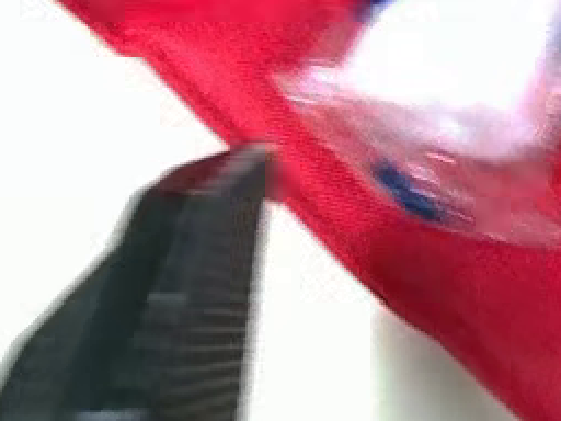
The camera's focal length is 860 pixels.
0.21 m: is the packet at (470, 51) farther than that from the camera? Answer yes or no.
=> no
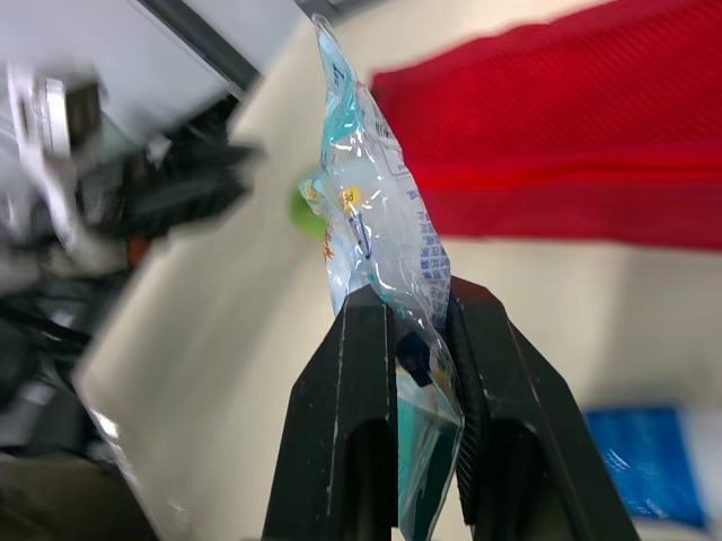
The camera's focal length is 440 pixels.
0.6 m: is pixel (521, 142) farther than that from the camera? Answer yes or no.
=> no
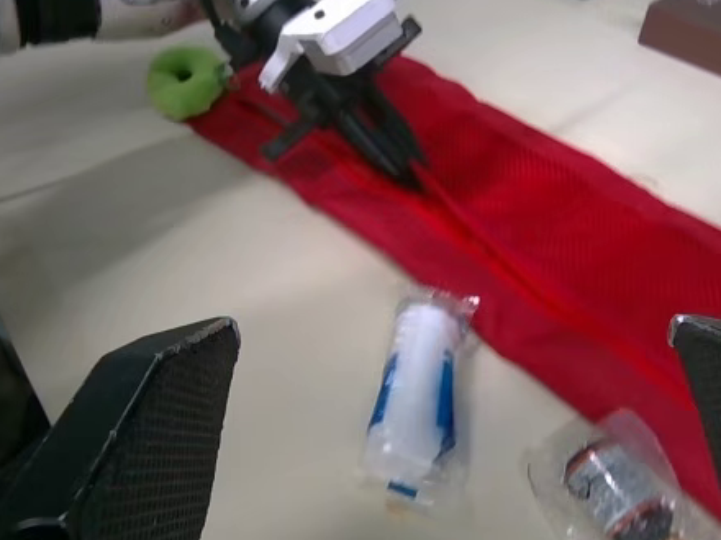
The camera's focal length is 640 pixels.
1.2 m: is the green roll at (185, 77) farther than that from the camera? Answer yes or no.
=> no
